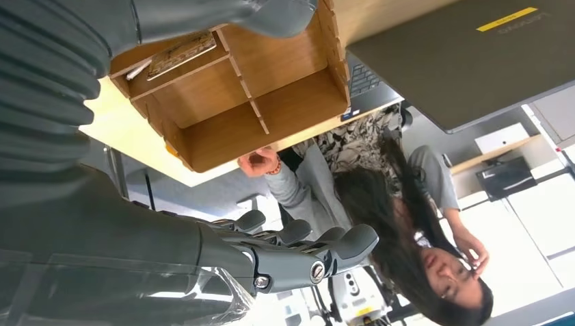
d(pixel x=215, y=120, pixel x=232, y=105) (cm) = 2.7
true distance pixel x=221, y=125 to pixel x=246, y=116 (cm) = 3.2
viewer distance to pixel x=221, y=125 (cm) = 34.5
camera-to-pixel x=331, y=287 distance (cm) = 187.1
